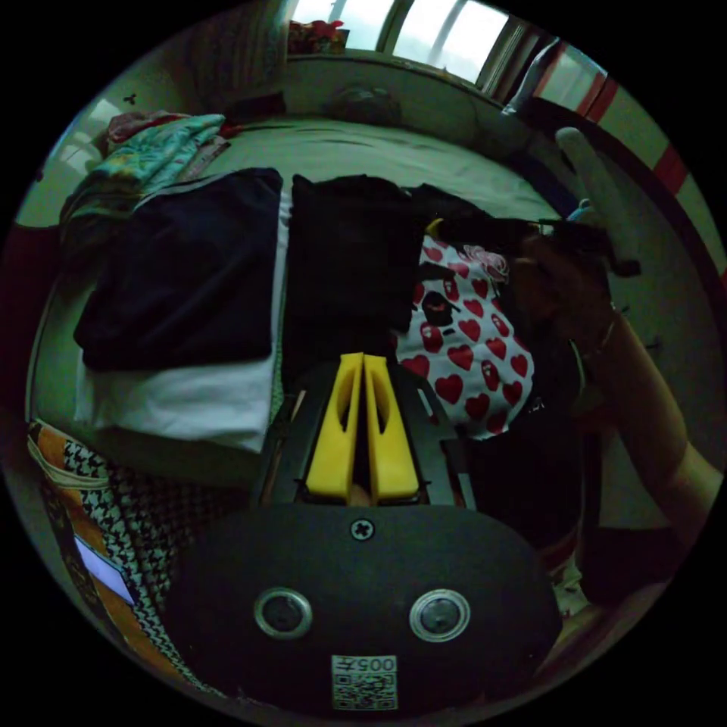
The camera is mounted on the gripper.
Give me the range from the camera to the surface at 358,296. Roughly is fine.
36 cm

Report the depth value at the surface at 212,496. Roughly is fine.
51 cm

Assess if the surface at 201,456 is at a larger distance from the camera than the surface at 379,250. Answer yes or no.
No

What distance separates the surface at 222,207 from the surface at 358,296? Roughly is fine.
32 cm

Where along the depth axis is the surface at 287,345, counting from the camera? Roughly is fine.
32 cm

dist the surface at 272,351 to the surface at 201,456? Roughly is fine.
21 cm

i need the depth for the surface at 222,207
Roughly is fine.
26 cm

